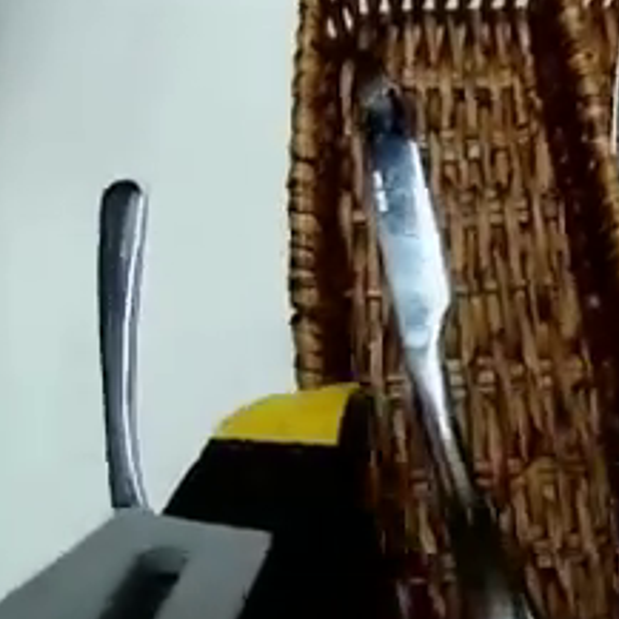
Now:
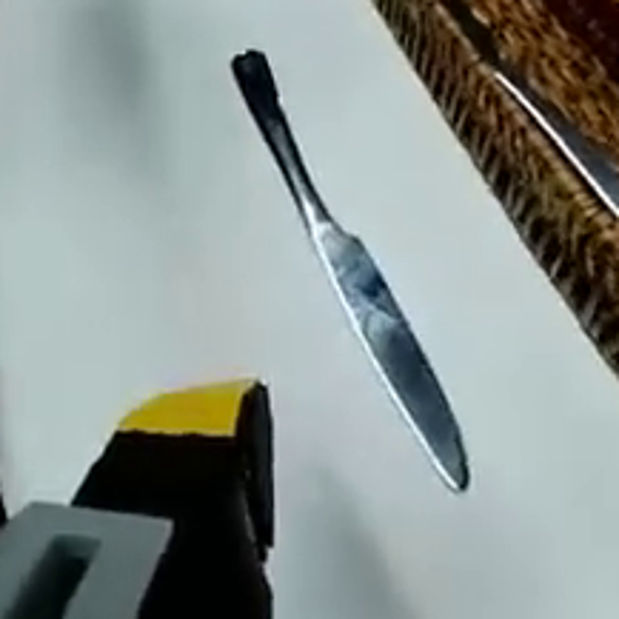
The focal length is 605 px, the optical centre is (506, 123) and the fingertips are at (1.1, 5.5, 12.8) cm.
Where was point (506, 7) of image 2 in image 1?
[504, 235]
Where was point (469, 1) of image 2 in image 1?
[449, 209]
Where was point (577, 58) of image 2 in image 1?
[566, 380]
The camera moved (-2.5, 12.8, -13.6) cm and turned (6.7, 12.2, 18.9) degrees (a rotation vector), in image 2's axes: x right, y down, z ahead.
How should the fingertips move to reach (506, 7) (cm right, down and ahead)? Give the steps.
Match in image 1: (504, 235)
Lens distortion: small
With the camera's turn undone = (504, 235) rotated by (-6.7, -12.2, -18.9) degrees = (424, 328)
Shift in y = 328 - 7 = 321 px
Pixels from centre = 328 - 123 = 205 px
Depth = (focal length × move down - pixels from centre × move ahead) / shift = (605 × 12.8 - 205 × (-13.6)) / 321 = (7744 - (-2788)) / 321 = 10532 / 321 = 32.8 cm
Right of the camera = (x - centre x) × depth / focal length = (506 - 506) × 32.8 / 605 = 0.0 cm
Down from the camera = (y - centre y) × depth / focal length = (7 - 123) × 32.8 / 605 = -6.3 cm
From the fingertips = (right, down, depth) - fingertips = (0.0, -6.3, 32.8) - (1.1, 5.5, 12.8) = (-1.1, -11.8, 20.0) cm
Between the fingers? no
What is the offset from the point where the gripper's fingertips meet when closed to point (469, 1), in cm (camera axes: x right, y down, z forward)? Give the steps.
Match in image 1: (449, 209)
Lens distortion: small
With the camera's turn undone = (449, 209) rotated by (-6.7, -12.2, -18.9) degrees = (359, 323)
Shift in y = 323 - 1 = 322 px
Pixels from centre = 323 - 123 = 200 px
Depth = (focal length × move down - pixels from centre × move ahead) / shift = (605 × 12.8 - 200 × (-13.6)) / 322 = (7744 - (-2720)) / 322 = 10464 / 322 = 32.5 cm
Right of the camera = (x - centre x) × depth / focal length = (469 - 506) × 32.5 / 605 = -2.0 cm
Down from the camera = (y - centre y) × depth / focal length = (1 - 123) × 32.5 / 605 = -6.6 cm
From the fingertips = (right, down, depth) - fingertips = (-2.0, -6.6, 32.5) - (1.1, 5.5, 12.8) = (-3.1, -12.1, 19.7) cm
Between the fingers? no
